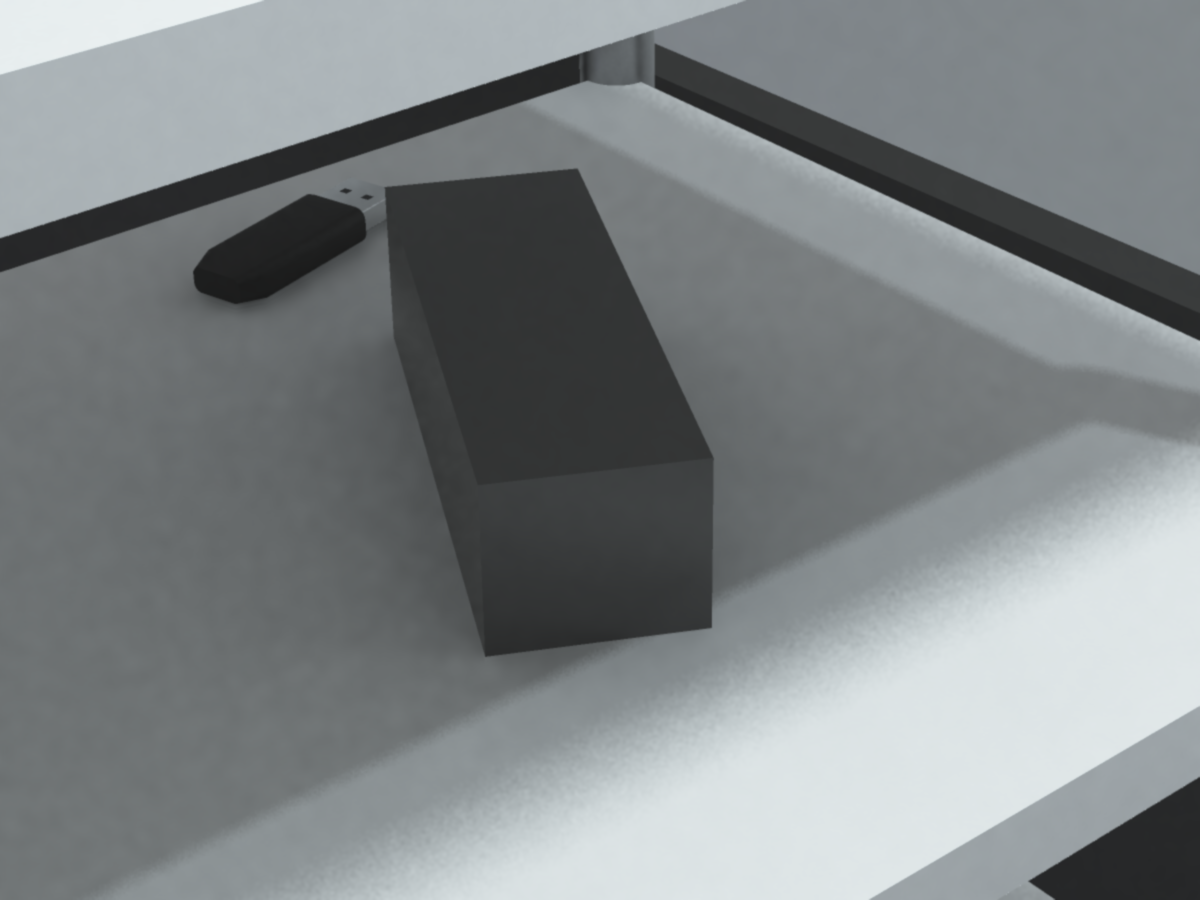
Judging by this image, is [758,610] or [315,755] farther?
[758,610]

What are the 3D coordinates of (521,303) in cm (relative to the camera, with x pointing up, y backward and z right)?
(2.3, -41.4, -1.2)

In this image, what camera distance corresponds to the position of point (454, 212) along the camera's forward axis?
443mm

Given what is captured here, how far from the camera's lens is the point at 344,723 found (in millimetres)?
368

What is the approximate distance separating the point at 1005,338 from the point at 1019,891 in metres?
0.143

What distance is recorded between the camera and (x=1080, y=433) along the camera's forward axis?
435 millimetres

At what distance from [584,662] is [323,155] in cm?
79.1

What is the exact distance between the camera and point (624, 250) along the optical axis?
49.6 cm

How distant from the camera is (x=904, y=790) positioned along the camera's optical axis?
35.4 cm

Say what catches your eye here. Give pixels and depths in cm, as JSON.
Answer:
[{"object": "block", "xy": [548, 415], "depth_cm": 38.3}]

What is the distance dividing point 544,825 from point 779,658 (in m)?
0.051

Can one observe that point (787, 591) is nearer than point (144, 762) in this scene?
No

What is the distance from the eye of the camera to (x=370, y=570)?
0.402 metres

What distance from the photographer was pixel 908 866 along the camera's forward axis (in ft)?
1.116

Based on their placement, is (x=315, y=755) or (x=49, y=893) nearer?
(x=49, y=893)

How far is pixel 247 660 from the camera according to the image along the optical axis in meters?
0.382

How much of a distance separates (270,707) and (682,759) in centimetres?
6.0

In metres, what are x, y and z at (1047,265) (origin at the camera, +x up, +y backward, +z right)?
(0.058, -0.825, 0.142)
